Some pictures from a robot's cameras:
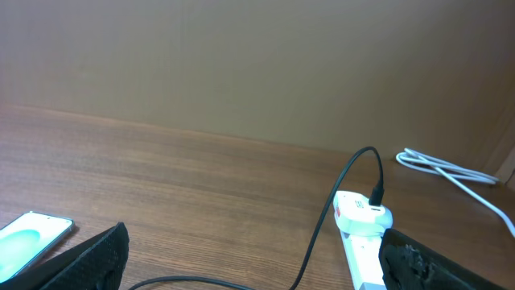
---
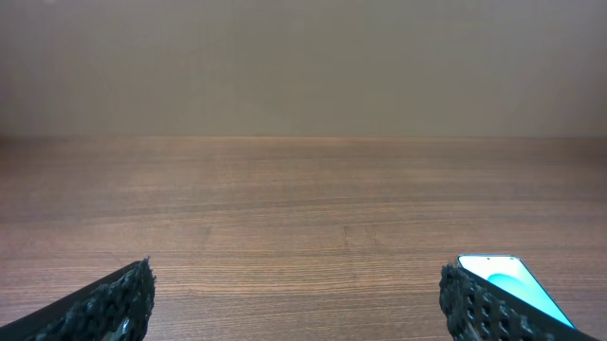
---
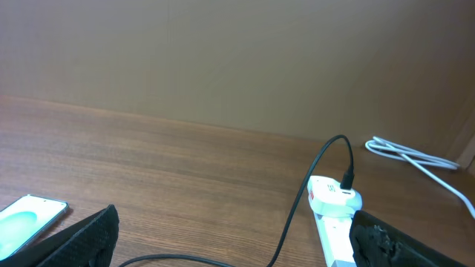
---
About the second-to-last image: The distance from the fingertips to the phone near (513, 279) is 30.7 centimetres.
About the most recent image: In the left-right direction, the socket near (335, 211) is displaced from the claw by 13.7 centimetres to the right.
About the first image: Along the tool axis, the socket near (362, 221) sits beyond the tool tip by 18.6 centimetres.
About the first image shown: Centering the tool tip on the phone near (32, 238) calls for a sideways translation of 25.2 centimetres to the left.
